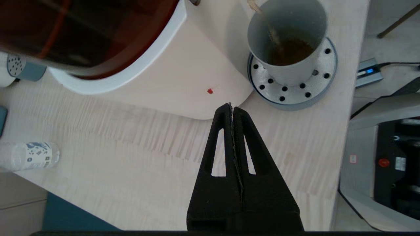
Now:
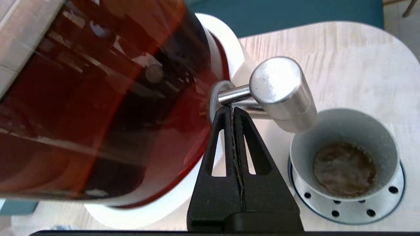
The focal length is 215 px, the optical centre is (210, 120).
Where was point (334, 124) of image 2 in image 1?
[286, 12]
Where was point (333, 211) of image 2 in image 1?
[280, 97]
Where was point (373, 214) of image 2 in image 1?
[309, 95]
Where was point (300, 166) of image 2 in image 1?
[255, 49]
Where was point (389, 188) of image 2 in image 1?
[324, 75]
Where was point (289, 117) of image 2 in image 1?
out of view
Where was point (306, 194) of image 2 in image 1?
[261, 86]
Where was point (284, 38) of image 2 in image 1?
out of view
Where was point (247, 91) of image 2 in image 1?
out of view
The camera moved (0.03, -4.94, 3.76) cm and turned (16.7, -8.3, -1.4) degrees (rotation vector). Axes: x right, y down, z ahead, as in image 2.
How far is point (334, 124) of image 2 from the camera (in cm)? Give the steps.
Match in image 1: (286, 12)
Lens distortion: small
With the camera's turn undone = (286, 12) rotated by (-16.7, 8.3, 1.4) degrees = (316, 80)
Disparity in y = 80 - 124 = -44 px
Pixels from centre = 80 - 120 = -40 px
Depth = (focal length × move down - pixels from centre × move ahead) / disparity = (215 × (-4.94) - (-40) × 3.76) / (-44) = (-1062.1 - (-150.4)) / (-44) = -911.7 / (-44) = 20.7 cm
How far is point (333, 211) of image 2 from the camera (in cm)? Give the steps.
Match in image 1: (280, 97)
Lens distortion: small
With the camera's turn undone = (280, 97) rotated by (-16.7, 8.3, 1.4) degrees = (318, 163)
Disparity in y = 163 - 211 = -48 px
Pixels from centre = 163 - 120 = 43 px
Depth = (focal length × move down - pixels from centre × move ahead) / disparity = (215 × (-4.94) - 43 × 3.76) / (-48) = (-1062.1 - 161.68) / (-48) = -1223.78 / (-48) = 25.5 cm
